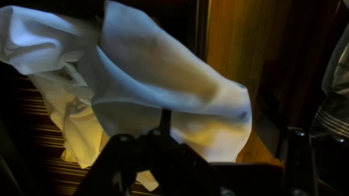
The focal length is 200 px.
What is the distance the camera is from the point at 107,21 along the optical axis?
14.4cm

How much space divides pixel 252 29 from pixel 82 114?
1.033 metres

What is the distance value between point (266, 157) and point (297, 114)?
2.776 ft

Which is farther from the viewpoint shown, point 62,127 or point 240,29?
point 240,29

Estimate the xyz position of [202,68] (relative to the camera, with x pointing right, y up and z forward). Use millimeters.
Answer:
(19, 21, 140)

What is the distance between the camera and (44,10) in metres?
0.171

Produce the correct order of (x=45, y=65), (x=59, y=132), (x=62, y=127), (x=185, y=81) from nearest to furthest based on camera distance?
(x=185, y=81)
(x=45, y=65)
(x=62, y=127)
(x=59, y=132)

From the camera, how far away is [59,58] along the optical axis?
0.199 metres

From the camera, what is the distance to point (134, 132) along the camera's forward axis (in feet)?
0.544

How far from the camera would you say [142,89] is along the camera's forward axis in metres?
0.148

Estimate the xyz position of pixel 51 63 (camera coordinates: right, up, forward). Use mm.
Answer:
(-124, 36, 200)

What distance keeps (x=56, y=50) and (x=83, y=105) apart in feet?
0.305

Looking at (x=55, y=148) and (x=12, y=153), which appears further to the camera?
(x=55, y=148)

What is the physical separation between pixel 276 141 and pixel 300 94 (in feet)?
2.154

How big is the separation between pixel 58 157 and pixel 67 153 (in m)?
0.059

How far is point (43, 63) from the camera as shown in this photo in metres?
0.198

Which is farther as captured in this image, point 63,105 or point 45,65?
point 63,105

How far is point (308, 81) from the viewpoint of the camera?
641mm

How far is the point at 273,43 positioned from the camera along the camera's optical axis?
107.5 centimetres

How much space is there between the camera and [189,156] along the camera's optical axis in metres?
0.092

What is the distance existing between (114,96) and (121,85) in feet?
0.045

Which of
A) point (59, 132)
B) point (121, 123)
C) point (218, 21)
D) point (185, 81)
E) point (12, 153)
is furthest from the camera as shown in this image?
point (218, 21)

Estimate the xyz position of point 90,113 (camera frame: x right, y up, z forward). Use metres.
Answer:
(-0.114, -0.020, 0.264)
